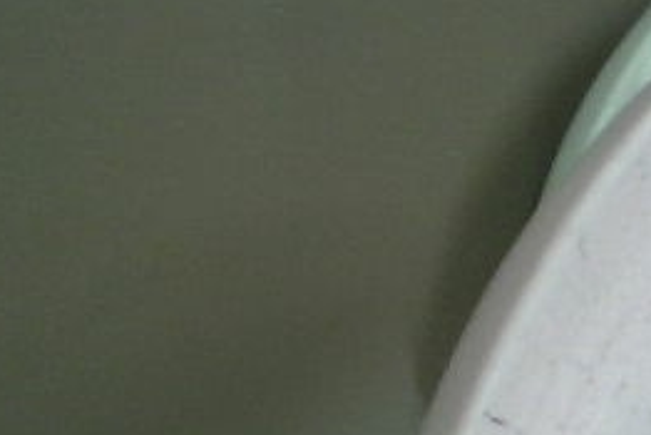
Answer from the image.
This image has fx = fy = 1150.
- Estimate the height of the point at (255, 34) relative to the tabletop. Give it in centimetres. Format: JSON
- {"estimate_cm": 0.0}
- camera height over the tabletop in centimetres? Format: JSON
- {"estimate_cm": 23.2}
